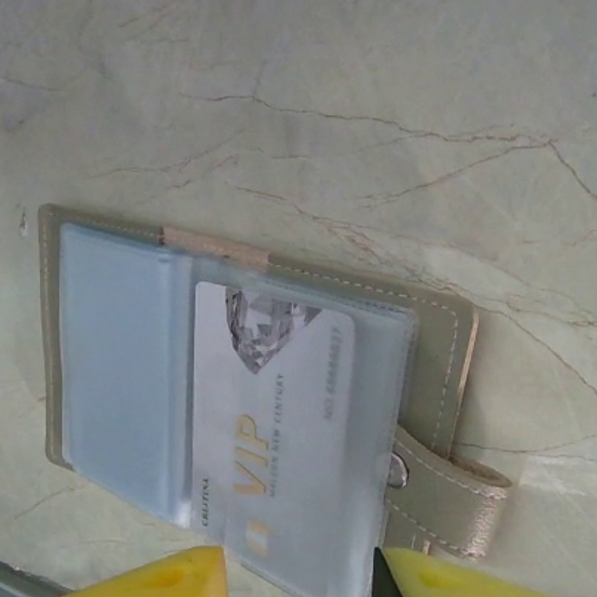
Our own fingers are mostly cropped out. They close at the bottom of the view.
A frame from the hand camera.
Operator: Give the two-axis move, ignoring depth, that centers the gripper on the card holder at x=122, y=289. Measure in mm.
Robot: The sideways and vertical offset from the gripper's axis to the card holder at x=122, y=289 is 56 mm to the left and 10 mm up.
Operator: how far in front of the tool tip is the card holder at x=122, y=289, along the approach
Measure in mm.
Robot: In the pointing direction, the distance still to close between the jaws and the card holder at x=122, y=289 is 109 mm.
Operator: Would moving the gripper 30 mm in its pointing direction leave it still before the pale credit card at x=273, y=359?
Robot: yes
Operator: What's the sideways correction so the jaws line up with the pale credit card at x=273, y=359? Measure in mm.
Robot: The side-to-side move that centers the gripper on the pale credit card at x=273, y=359 is 7 mm to the left.
